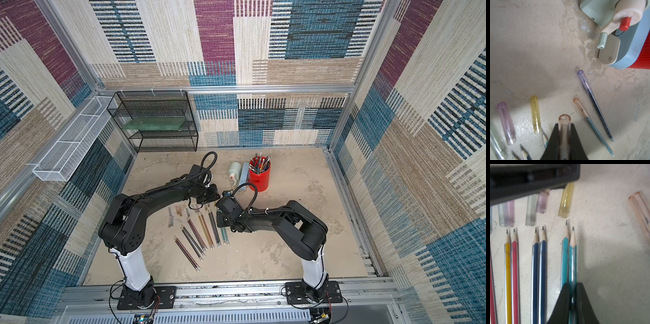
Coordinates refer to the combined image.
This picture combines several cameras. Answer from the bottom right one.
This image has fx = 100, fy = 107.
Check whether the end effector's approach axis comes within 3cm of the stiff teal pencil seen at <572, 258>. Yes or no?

yes

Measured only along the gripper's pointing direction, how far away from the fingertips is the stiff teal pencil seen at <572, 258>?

0.019m

